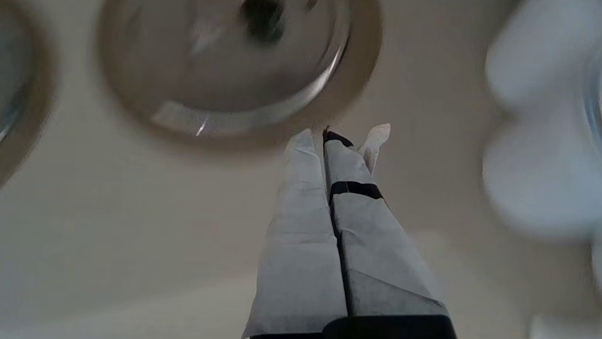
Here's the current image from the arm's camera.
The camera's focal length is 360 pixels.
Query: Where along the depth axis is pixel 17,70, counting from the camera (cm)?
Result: 37.3
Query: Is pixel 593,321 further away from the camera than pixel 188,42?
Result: no
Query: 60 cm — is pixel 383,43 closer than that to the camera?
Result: yes
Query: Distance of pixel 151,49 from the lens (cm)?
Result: 37.9
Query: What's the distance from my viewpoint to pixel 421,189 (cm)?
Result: 33.9
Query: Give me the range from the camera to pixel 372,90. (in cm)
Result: 36.3
